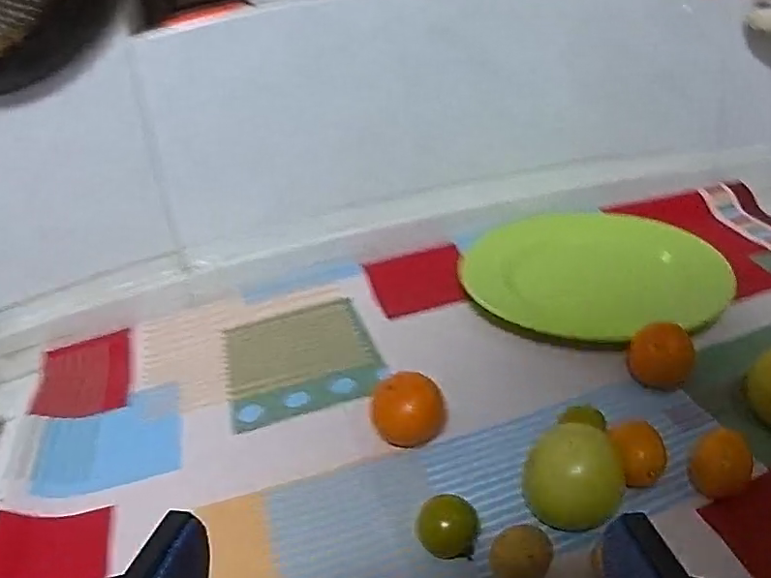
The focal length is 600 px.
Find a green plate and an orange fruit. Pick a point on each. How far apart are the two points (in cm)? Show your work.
Green plate: at (575, 277), depth ≈ 46.2 cm
Orange fruit: at (409, 412), depth ≈ 31.4 cm
Offset in the image plane ≈ 16.5 cm
Depth offset = 46.2 - 31.4 = 14.8 cm
Straight-line distance = sqrt(offset in the image plane^2 + depth offset^2) = sqrt(16.5^2 + 14.8^2) = 22.2 cm
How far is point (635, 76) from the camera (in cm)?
51.6
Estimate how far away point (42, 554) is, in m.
0.275
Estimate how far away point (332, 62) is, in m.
0.434
